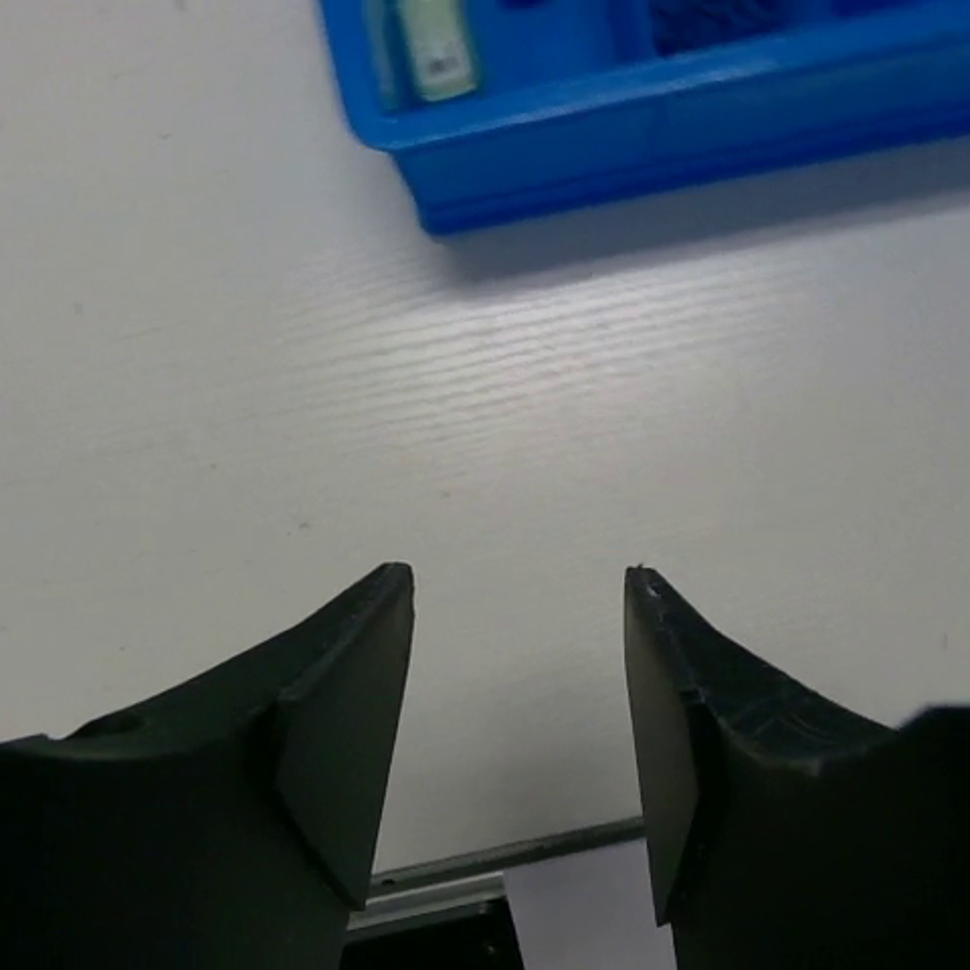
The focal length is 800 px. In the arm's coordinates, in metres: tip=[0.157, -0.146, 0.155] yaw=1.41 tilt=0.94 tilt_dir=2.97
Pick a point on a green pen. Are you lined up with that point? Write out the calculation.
Green pen: pixel (429, 45)
Spot straight below the gripper: (528, 559)
Offset right in the image ≈ -0.037 m
Offset up in the image ≈ 0.186 m
Image right, in the arm's axes = (cos(yaw), sin(yaw)) = (cos(1.41), sin(1.41)) = (0.160, 0.987)
Image up, in the arm's axes = (-sin(yaw), cos(yaw)) = (-0.987, 0.160)
Move = offset right × image right + offset up × image up = -0.037 × (0.160, 0.987) + 0.186 × (-0.987, 0.160) = (-0.190, -0.007) m
New position = tip + move = (0.157, -0.146) + (-0.190, -0.007) = (-0.033, -0.153) m
Length of the move = √((-0.190)² + (-0.007)²) = 0.190 m
Lined up (within 0.02 m)? 0.190 ≥ 0.02, so no
